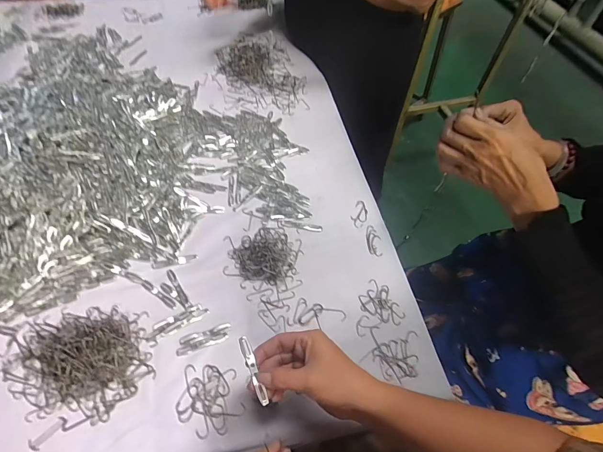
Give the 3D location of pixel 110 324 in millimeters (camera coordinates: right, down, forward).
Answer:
(-268, 138, 482)

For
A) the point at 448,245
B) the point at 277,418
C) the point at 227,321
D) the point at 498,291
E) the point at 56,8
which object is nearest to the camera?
the point at 277,418

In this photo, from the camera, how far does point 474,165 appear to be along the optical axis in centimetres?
40.5

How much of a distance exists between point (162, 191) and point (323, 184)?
288 millimetres

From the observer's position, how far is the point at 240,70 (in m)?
0.828

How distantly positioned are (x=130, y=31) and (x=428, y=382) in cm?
106.3

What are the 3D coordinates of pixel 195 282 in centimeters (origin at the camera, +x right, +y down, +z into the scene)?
(-16.3, 8.7, 52.8)

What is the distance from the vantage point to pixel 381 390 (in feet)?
1.093

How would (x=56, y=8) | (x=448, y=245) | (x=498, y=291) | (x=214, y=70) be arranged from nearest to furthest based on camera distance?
(x=498, y=291), (x=214, y=70), (x=56, y=8), (x=448, y=245)

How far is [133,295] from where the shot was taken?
51.3cm

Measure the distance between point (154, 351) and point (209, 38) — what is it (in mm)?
800

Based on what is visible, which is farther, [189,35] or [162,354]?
[189,35]

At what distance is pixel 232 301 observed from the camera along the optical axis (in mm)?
512

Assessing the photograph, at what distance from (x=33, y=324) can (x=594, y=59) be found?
9.354ft

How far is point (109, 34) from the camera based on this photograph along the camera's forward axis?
0.905m

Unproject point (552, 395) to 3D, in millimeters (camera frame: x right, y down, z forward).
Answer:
(363, 245, 498)

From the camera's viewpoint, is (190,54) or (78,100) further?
(190,54)

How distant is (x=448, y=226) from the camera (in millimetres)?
1390

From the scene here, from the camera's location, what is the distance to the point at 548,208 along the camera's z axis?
378 mm

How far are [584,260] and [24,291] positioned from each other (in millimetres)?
729

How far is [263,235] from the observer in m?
0.575

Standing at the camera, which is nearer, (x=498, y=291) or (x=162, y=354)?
(x=162, y=354)

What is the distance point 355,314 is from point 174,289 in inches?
10.80
